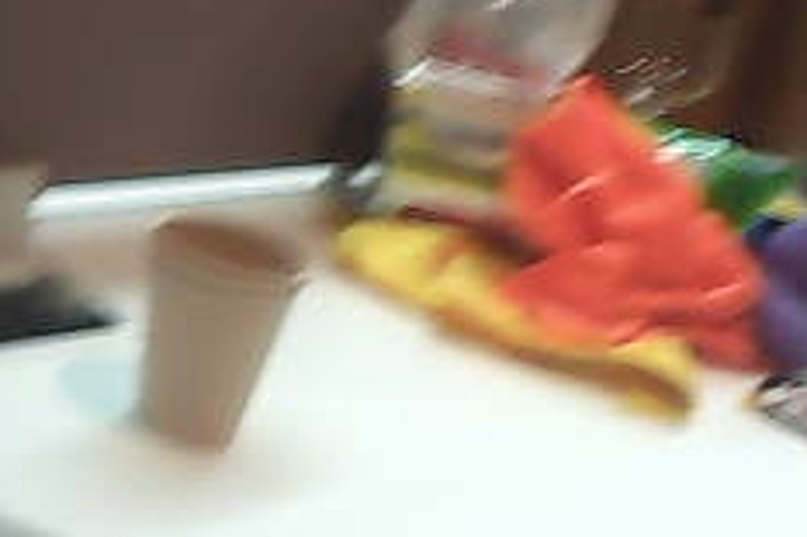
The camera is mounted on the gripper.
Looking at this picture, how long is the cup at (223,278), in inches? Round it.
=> 4 inches.
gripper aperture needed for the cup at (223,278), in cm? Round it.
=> 6 centimeters.
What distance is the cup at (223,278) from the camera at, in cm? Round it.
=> 72 centimeters.
